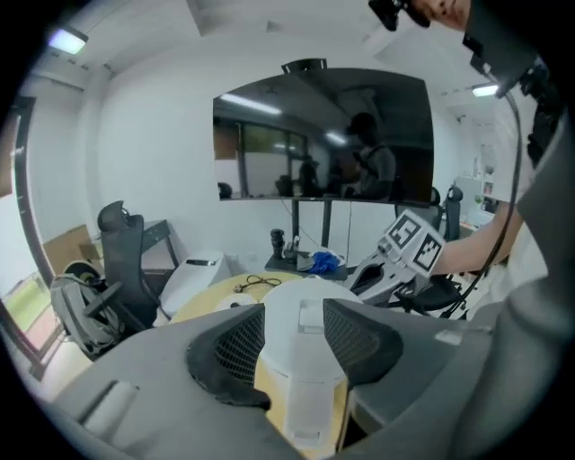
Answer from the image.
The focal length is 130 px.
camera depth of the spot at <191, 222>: 40.8in
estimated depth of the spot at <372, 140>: 20.1in
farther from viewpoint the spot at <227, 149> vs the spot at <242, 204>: The spot at <242, 204>
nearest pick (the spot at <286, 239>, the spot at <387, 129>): The spot at <387, 129>
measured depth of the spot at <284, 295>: 6.9in
